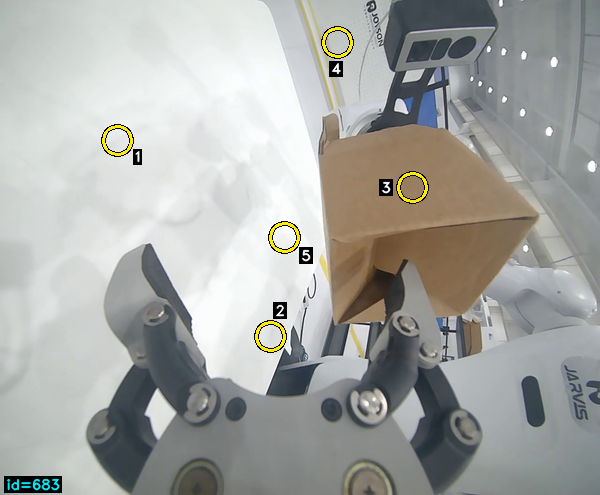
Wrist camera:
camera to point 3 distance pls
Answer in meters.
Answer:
Around 0.100m
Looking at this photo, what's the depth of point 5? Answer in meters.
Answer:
Around 0.500m
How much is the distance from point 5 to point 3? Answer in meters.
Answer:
Around 0.405m
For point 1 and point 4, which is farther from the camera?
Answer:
Point 4
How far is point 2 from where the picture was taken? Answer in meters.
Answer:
Around 0.438m
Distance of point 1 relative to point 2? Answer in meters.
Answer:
Around 0.381m
